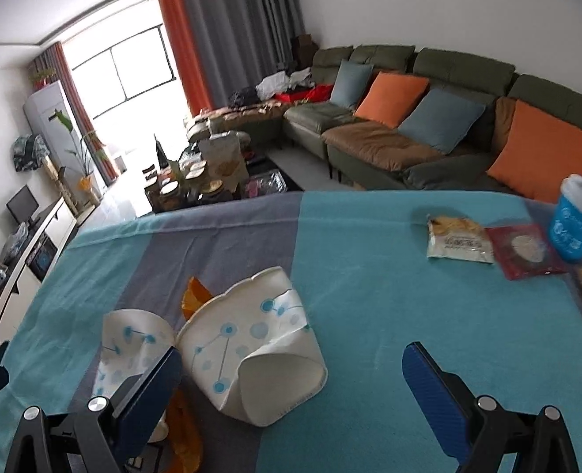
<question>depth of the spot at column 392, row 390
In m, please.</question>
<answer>0.128m</answer>
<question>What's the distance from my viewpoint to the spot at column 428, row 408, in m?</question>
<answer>0.072m</answer>
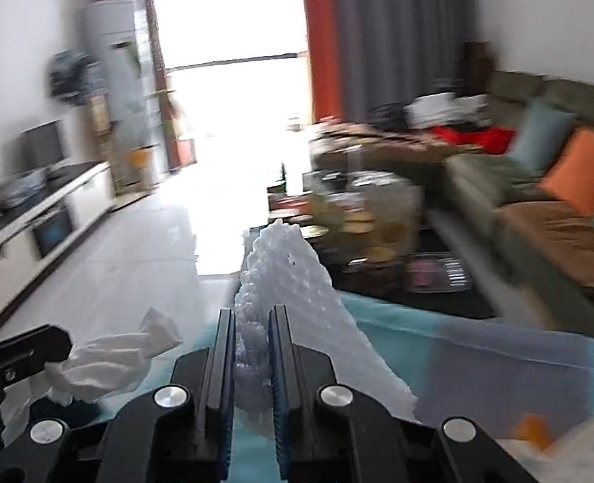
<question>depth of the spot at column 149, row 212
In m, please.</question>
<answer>2.865m</answer>
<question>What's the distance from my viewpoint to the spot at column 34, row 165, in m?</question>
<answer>2.212m</answer>
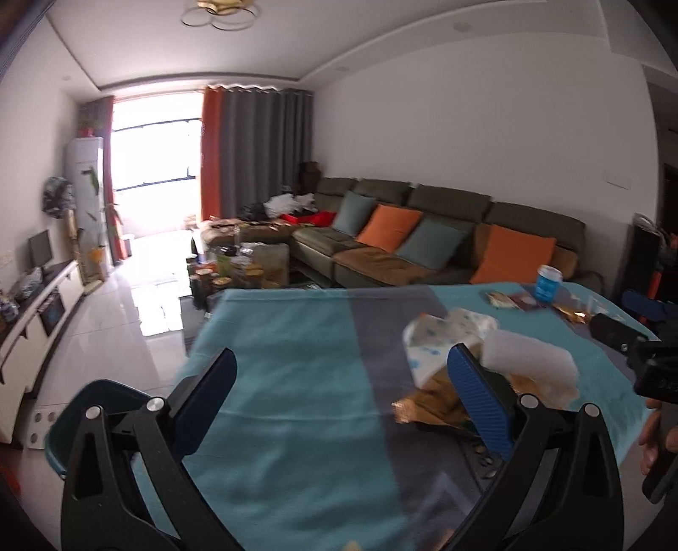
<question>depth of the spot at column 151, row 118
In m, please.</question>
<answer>2.498m</answer>
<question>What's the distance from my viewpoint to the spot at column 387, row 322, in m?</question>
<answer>0.377m</answer>
